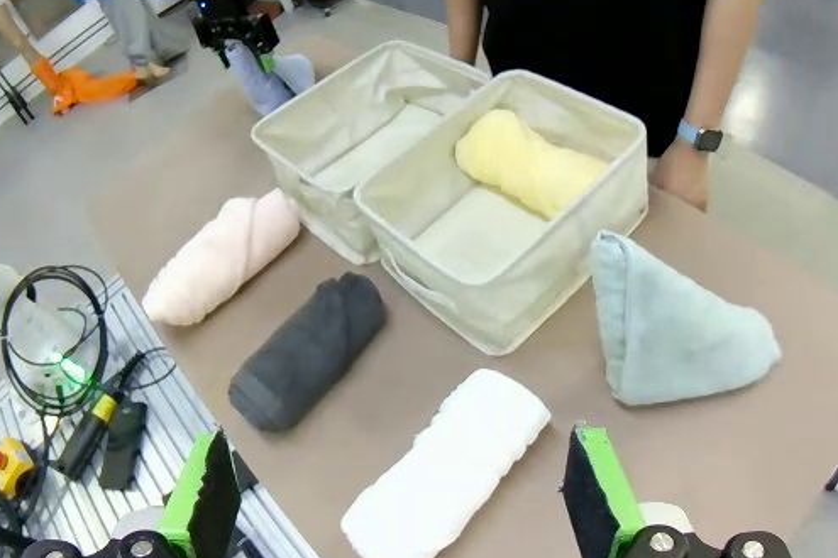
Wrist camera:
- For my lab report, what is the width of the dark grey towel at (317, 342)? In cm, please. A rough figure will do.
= 9
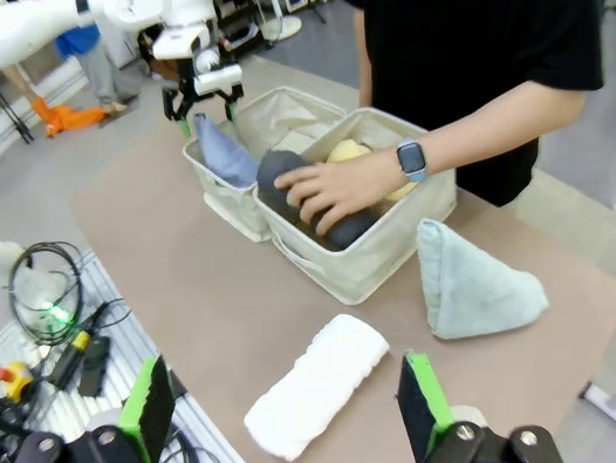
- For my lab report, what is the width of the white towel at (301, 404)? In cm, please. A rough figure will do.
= 8
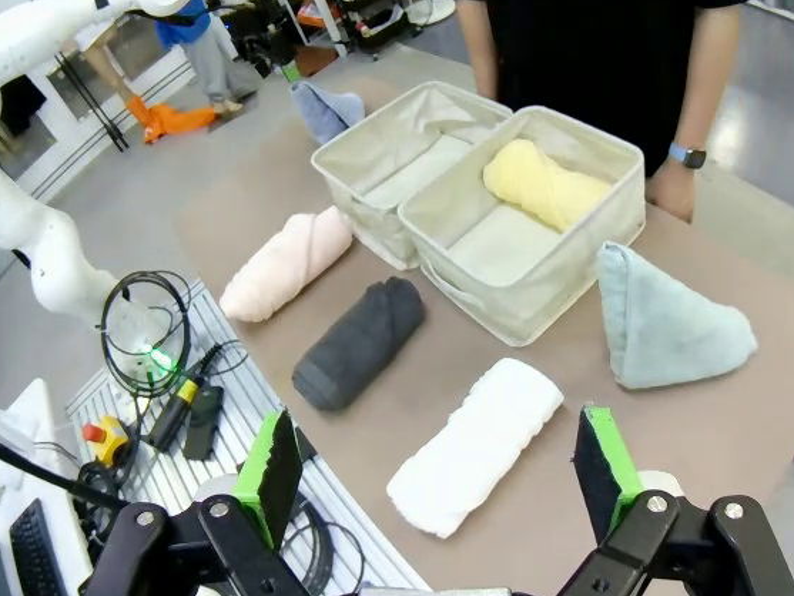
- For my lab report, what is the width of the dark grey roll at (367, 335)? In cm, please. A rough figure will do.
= 9
